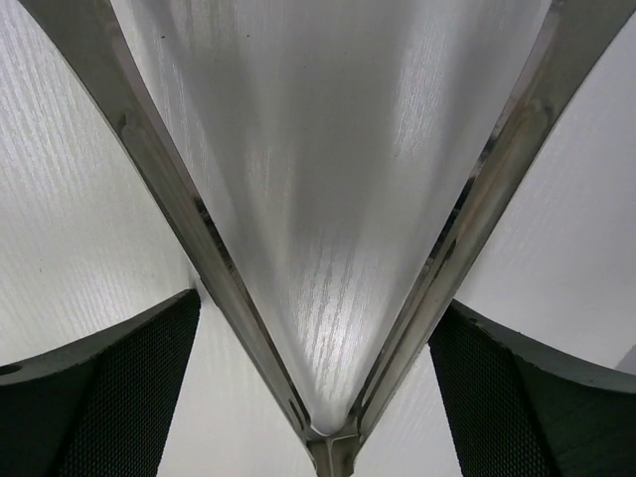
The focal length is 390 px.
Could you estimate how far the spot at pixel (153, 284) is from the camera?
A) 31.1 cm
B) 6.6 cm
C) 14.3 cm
C)
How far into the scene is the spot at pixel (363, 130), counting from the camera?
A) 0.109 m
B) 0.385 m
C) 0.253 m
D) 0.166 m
A)
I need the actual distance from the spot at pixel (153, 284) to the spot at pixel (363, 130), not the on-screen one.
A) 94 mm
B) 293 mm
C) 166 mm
A)
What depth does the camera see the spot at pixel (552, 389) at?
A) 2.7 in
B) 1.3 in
A)
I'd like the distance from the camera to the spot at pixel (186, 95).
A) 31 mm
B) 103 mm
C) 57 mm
B)
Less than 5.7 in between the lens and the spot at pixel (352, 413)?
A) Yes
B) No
B)
